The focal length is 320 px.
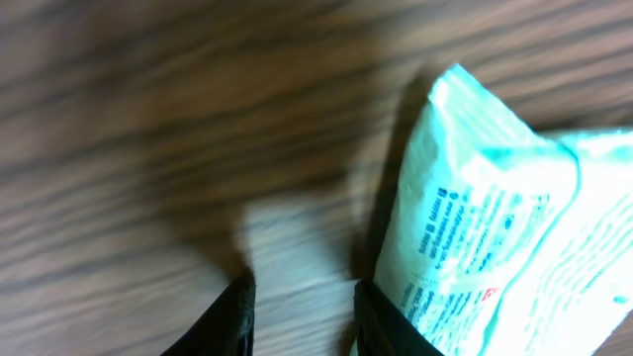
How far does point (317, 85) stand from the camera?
0.246 ft

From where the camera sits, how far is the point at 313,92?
0.076 meters

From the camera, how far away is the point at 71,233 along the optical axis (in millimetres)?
83

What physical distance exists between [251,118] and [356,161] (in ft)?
0.097

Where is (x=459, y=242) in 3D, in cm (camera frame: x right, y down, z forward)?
(3.8, 1.7, 8.2)

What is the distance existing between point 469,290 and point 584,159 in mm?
47

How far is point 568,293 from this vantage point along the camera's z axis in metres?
0.109

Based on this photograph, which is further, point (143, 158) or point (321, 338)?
point (321, 338)

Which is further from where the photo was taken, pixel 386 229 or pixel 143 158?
pixel 386 229

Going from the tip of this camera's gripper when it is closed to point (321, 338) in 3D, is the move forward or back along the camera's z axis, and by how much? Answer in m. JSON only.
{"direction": "forward", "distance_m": 0.021}

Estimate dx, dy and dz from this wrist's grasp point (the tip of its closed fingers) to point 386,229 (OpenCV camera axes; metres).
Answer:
(0.022, -0.019, 0.003)

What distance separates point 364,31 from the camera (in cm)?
7.1

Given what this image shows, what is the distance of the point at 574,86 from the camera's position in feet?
0.277

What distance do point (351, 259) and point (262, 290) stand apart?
3.0 centimetres

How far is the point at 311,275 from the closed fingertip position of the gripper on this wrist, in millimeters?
7

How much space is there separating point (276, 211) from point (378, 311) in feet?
0.120

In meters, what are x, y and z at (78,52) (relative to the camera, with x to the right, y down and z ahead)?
(-0.048, -0.025, 0.065)

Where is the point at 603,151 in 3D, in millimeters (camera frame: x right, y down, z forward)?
(79, -7, 86)

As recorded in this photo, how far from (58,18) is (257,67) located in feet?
0.129

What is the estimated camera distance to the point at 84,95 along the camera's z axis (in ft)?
0.226

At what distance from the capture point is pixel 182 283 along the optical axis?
0.095 m

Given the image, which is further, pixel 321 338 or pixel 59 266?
pixel 321 338

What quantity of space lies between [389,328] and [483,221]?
0.037m

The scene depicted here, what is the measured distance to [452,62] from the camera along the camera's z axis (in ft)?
0.253

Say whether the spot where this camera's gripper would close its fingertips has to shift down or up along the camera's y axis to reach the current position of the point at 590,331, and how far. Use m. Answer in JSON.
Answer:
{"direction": "down", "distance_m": 0.025}
